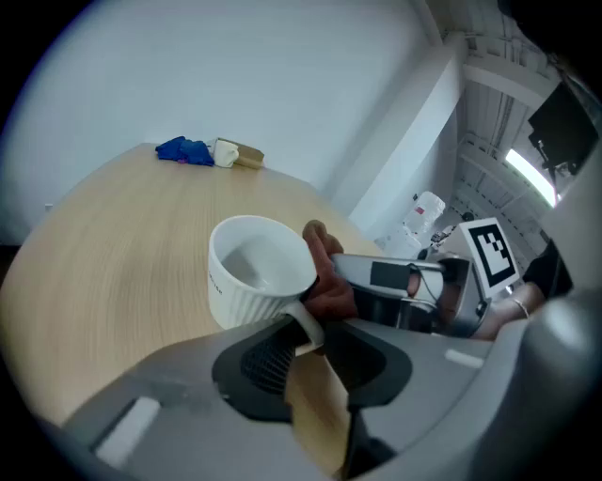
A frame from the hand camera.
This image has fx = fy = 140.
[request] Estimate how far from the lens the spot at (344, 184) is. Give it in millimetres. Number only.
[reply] 1040
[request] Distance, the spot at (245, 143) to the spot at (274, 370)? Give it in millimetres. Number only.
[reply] 839
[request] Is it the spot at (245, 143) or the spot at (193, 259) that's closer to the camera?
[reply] spot at (193, 259)
